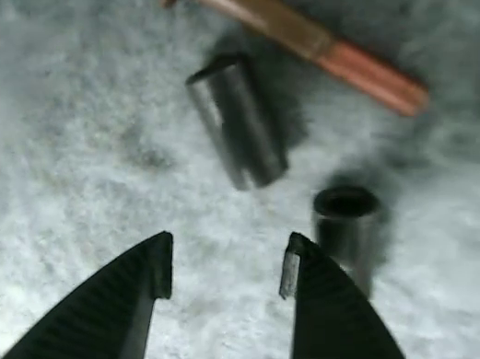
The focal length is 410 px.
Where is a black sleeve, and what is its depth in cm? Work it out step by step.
Position in the image: (240, 121)
Opposite edges: (209, 136), (270, 107)
Apparent size = sqrt((270 - 209)^2 + (136 - 107)^2) = 68 px
True size ≈ 1.8 cm
Distance = focal length * true size / apparent size = 410 * 1.8 / 68 = 10.9 cm
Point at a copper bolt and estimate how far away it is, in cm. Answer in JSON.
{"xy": [281, 29], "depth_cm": 9.9}
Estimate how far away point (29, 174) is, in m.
0.15
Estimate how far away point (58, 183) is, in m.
0.15
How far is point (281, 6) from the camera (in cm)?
9.8
